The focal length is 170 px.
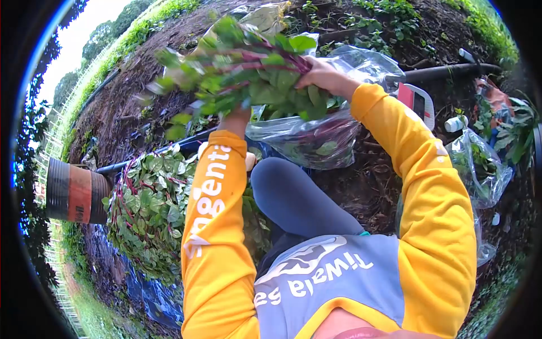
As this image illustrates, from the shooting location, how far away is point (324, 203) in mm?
451

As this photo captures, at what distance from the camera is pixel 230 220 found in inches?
9.93

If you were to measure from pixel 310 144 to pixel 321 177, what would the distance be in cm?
37.5

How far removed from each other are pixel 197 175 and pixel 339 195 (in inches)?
27.67

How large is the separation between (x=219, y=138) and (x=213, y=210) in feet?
0.437

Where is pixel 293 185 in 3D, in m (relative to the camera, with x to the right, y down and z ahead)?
(0.033, 0.045, 0.441)

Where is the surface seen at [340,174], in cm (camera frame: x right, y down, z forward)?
(30.0, 3.6, 83.4)

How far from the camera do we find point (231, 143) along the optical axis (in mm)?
306

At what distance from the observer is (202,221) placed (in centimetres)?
22.0

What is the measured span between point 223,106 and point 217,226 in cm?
24.6

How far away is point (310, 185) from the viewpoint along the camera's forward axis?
0.446m

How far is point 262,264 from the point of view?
441 mm

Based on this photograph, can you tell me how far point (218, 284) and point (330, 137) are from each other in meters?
0.468

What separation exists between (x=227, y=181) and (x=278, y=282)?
0.182 metres

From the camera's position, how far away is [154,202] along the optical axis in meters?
0.644

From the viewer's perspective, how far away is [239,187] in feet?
0.939

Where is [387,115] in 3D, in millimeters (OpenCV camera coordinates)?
(192, -94, 259)

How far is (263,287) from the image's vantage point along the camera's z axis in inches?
8.93
